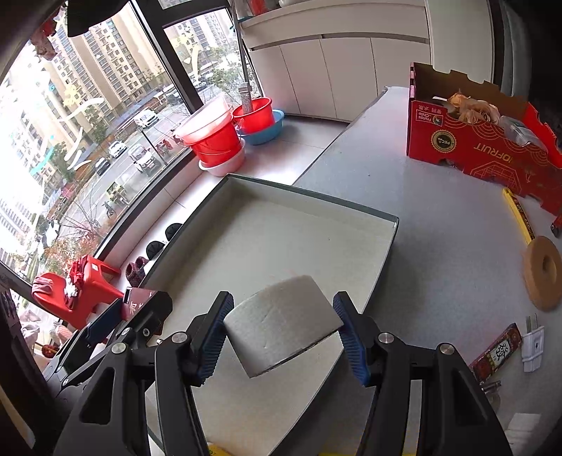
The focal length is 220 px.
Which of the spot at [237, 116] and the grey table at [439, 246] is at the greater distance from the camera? Looks like the spot at [237, 116].
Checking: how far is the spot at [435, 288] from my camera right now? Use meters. 0.154 meters or so.
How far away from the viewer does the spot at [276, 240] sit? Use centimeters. 22.2 centimeters from the camera.
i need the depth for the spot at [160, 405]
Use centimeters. That's 4.0 centimeters.
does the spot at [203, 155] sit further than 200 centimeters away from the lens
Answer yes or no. no
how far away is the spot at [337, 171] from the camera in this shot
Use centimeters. Roughly 26.1 centimeters from the viewpoint.
